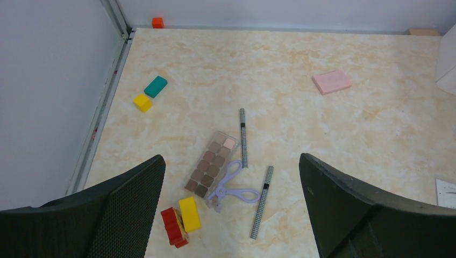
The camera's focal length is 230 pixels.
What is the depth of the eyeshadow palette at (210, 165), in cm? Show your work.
Real span ≈ 12.6 cm
Edge pixels: (193, 192), (230, 137)
Apparent span = √((230 - 193)² + (192 - 137)²) = 66 px
Depth = focal length × real span / apparent span = 230 × 12.6 / 66 = 43.9 cm
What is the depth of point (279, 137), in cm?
46.5
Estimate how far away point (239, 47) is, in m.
0.58
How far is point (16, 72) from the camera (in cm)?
34.8
